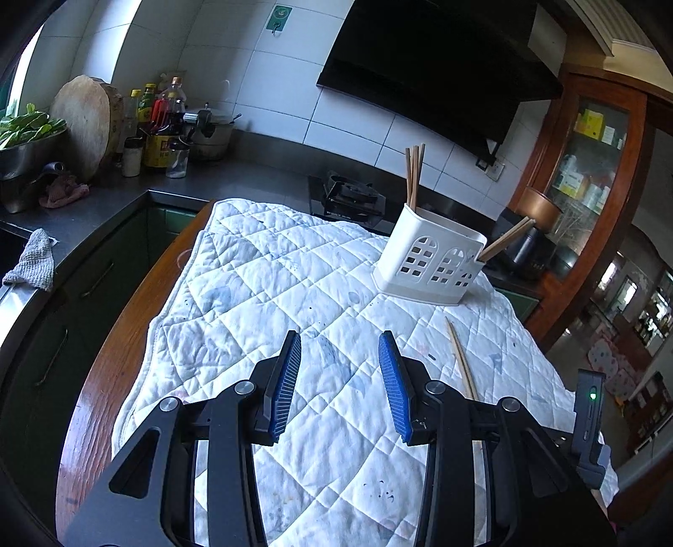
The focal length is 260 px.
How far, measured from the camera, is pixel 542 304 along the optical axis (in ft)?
3.196

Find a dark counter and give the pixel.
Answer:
(125,189)

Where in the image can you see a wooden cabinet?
(589, 168)

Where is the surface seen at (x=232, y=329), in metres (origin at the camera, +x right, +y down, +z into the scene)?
(-0.119, 0.063, 0.267)

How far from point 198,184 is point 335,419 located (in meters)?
0.665

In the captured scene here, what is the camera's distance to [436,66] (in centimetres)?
75.2

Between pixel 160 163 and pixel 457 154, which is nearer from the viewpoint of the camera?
pixel 160 163

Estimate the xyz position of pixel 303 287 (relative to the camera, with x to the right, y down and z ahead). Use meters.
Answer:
(-0.051, 0.022, 0.373)

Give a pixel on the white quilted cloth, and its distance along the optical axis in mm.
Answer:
(269, 286), 347 mm

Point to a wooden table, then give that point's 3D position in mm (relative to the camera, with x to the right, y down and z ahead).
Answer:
(125,336), at (-227, 69, 200)

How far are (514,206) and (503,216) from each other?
1.080 feet

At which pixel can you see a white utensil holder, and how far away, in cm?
[428,261], 40.3 cm

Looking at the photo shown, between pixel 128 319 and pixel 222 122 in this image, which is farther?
pixel 222 122

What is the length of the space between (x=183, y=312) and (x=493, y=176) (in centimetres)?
146.5

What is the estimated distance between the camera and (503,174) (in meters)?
1.157

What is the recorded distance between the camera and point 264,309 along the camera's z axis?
0.308 meters

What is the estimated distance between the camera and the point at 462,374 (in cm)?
32.1

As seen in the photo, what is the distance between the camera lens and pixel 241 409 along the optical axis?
0.065 m

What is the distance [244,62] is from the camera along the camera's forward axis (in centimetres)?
73.8

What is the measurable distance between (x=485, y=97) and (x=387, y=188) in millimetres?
667

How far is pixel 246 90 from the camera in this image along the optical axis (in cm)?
81.6

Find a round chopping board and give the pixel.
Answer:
(88,122)

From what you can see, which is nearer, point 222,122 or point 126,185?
point 126,185
